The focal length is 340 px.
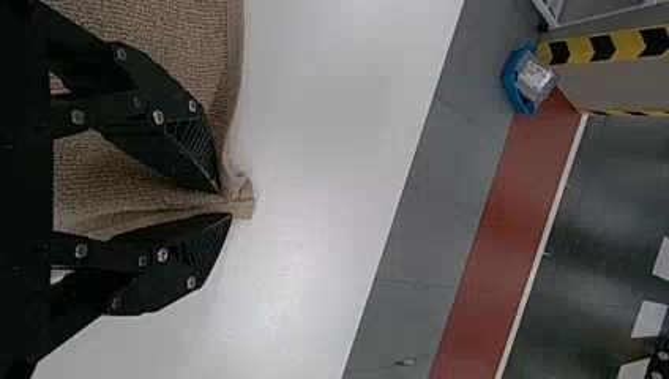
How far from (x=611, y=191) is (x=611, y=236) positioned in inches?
21.77

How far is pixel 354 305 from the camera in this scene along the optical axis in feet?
0.928

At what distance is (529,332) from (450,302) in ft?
4.057

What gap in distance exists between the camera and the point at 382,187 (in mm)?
278

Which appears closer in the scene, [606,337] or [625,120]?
[625,120]

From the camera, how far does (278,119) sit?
0.710ft

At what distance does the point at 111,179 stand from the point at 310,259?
0.134 metres

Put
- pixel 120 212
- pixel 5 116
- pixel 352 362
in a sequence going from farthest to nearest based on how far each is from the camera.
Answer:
pixel 352 362, pixel 120 212, pixel 5 116

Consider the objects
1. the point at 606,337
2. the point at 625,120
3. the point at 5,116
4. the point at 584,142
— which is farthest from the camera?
the point at 606,337

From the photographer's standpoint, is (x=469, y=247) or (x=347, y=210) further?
(x=469, y=247)

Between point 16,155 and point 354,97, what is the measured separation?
0.186m

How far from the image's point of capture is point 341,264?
0.268 meters

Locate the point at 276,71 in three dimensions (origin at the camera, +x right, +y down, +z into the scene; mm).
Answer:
(-39, -72, 211)

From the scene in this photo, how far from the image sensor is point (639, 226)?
3888 millimetres

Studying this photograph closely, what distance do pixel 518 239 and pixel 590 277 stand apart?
170.2 centimetres

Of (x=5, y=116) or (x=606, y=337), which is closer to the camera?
(x=5, y=116)

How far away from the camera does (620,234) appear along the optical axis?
3.531 m

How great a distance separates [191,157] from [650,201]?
208.29 inches

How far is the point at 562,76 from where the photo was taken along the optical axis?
1941 millimetres

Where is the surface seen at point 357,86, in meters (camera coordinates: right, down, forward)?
(0.013, -0.073, 0.246)

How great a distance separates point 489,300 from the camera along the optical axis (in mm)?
2123

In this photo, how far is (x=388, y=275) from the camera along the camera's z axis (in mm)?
1504

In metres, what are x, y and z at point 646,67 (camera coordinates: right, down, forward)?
(1.459, -0.576, 1.620)
